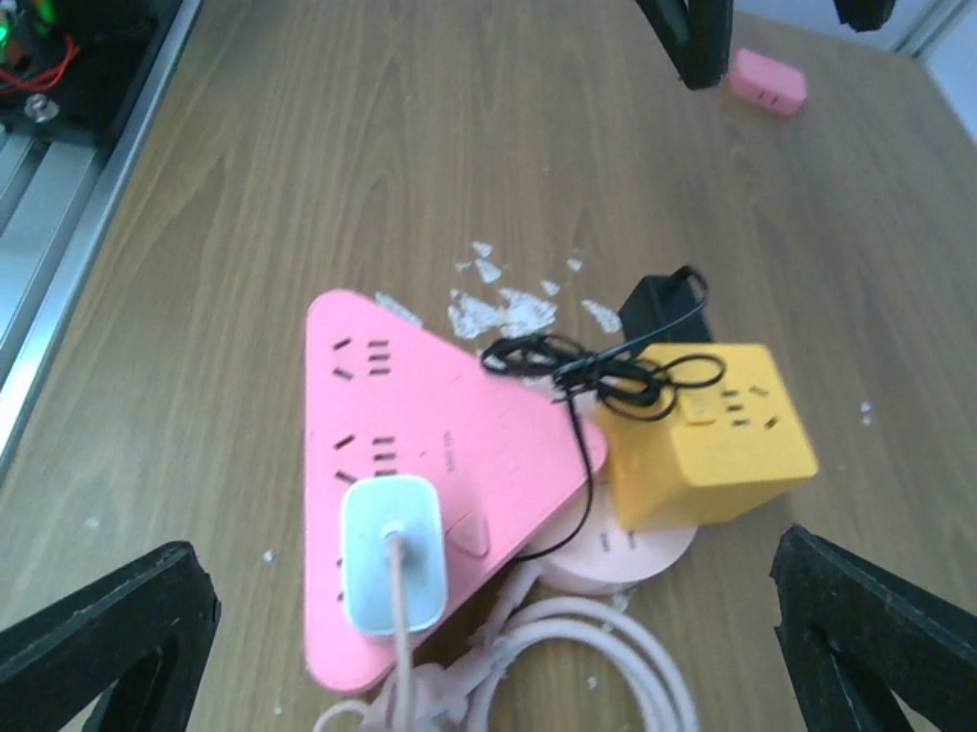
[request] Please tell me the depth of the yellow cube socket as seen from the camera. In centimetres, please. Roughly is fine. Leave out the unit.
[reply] 22
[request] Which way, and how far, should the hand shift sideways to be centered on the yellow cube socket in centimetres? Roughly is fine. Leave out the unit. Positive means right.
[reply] 9
